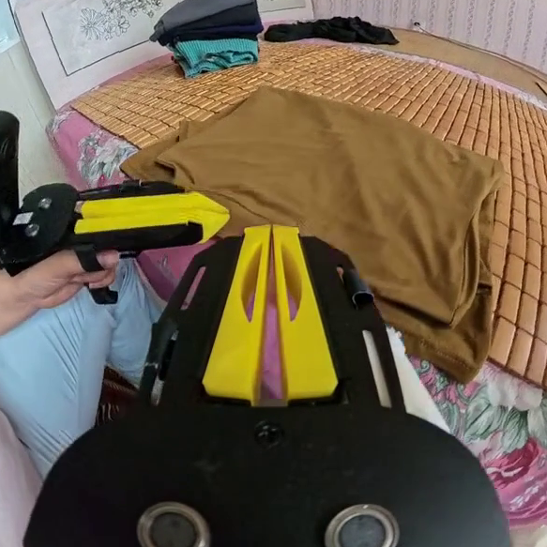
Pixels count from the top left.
viewer distance to the spot at pixel [390, 163]: 26.3cm
larger camera distance the spot at pixel [189, 108] or the spot at pixel [351, 352]: the spot at pixel [189, 108]
farther of the spot at pixel [389, 390] and the spot at pixel [425, 121]: the spot at pixel [425, 121]
depth at the spot at pixel [144, 17]: 68.3cm
sensor-to-spot at pixel [422, 254] distance: 19.6cm
